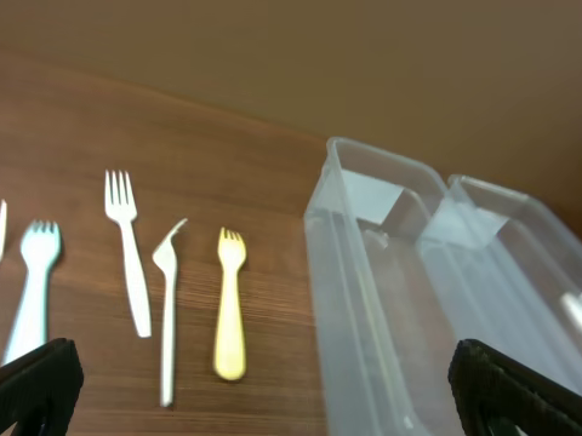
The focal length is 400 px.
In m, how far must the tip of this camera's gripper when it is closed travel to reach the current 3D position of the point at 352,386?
0.18

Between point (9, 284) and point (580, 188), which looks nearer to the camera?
point (9, 284)

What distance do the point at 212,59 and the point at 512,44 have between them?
44.5 centimetres

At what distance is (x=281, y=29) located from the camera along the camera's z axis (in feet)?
1.79

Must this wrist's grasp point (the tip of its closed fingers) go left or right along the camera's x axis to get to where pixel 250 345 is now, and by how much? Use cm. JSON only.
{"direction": "left", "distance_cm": 2.5}

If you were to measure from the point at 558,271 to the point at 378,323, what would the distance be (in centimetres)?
35.3

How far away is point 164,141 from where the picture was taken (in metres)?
0.48

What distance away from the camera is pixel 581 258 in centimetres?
44.9

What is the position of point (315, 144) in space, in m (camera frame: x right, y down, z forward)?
(0.039, -0.117, 0.632)

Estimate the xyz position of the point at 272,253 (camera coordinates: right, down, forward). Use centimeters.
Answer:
(-1.9, 3.6, 39.7)

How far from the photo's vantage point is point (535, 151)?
0.74 m

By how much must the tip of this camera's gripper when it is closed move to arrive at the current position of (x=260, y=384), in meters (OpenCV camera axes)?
(-0.016, 0.087, 0.188)

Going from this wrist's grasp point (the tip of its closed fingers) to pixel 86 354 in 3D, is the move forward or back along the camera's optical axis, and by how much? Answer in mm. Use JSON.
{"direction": "forward", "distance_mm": 157}

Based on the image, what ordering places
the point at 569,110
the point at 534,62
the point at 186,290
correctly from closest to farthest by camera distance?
the point at 186,290 → the point at 534,62 → the point at 569,110

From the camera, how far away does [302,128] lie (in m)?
0.65

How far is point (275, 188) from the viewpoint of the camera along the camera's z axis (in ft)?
1.61

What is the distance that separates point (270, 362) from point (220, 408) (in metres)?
0.06

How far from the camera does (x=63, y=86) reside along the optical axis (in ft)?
1.63

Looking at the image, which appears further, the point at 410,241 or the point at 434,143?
the point at 434,143

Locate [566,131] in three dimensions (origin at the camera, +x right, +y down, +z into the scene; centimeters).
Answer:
(48.7, -15.3, 71.9)

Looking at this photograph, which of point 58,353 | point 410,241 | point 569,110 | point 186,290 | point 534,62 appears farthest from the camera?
point 569,110

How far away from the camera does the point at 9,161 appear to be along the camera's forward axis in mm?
359

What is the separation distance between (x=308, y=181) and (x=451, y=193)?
0.18 meters

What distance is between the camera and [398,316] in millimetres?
393

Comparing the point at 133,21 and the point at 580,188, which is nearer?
the point at 133,21

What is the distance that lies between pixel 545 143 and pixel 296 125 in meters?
0.46

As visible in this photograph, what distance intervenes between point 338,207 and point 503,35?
1.472ft
